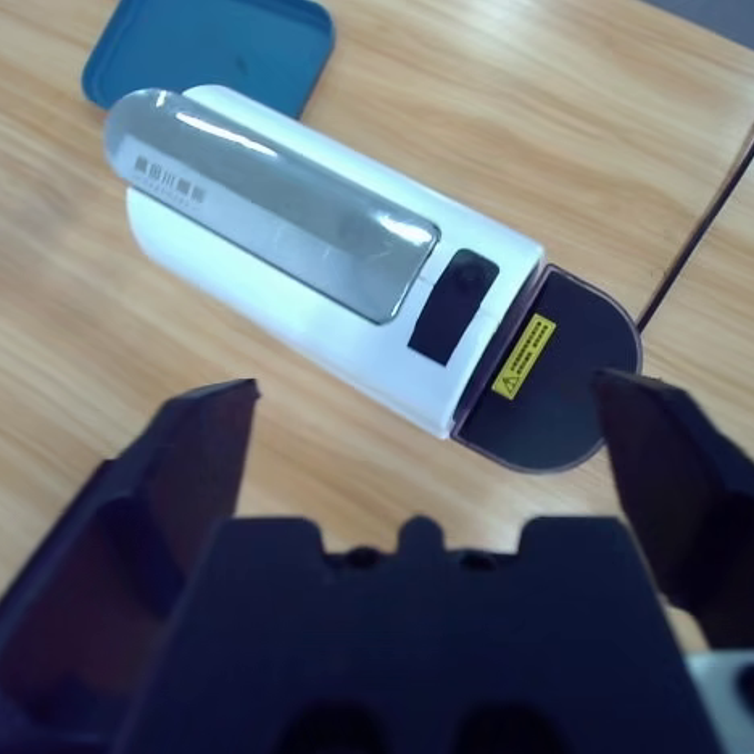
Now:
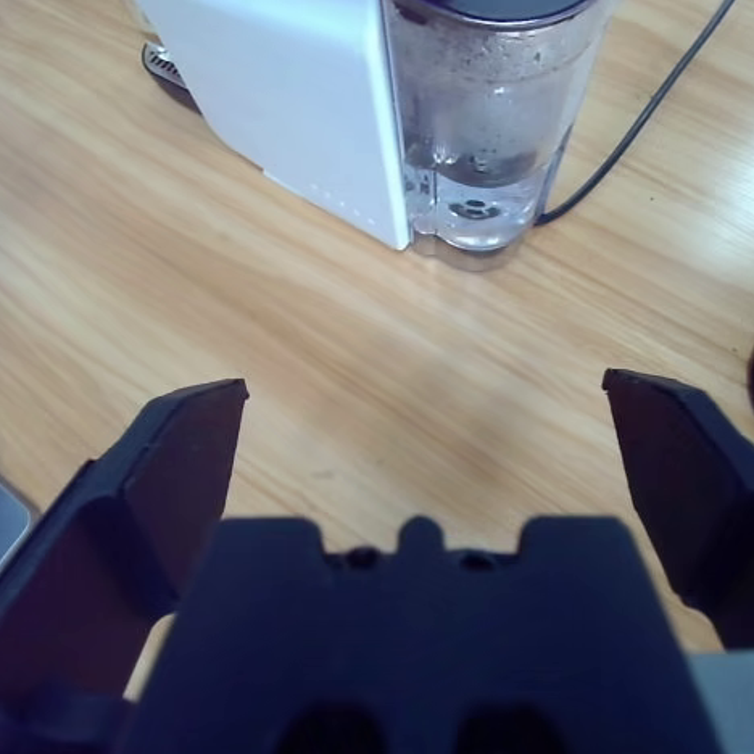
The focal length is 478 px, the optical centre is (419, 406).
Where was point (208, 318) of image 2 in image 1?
[316, 497]
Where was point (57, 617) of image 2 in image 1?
on the gripper
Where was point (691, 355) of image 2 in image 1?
hidden
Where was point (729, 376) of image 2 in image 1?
hidden
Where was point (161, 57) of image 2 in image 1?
hidden
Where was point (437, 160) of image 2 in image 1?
hidden
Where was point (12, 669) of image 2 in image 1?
on the gripper
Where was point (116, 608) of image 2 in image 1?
on the gripper
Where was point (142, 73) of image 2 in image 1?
hidden
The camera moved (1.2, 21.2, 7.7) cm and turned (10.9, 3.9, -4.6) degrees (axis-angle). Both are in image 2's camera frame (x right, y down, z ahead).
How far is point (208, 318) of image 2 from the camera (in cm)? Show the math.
Match in image 1: (316, 497)
Lens distortion: small
With the camera's turn undone = (316, 497) rotated by (-10.9, -3.9, 4.6) degrees = (263, 588)
Disparity in y = 588 - 318 = 270 px
Pixels from centre = 588 - 406 = 182 px
Depth = (focal length × move down - pixels from centre × move ahead) / disparity = (478 × 21.2 - 182 × 7.7) / 270 = (10133.6 - 1401.4) / 270 = 8732.2 / 270 = 32.3 cm
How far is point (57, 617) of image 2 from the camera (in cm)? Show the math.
Match in image 1: it moves with the camera, so can't triangulate
Depth ≈ 6.3 cm
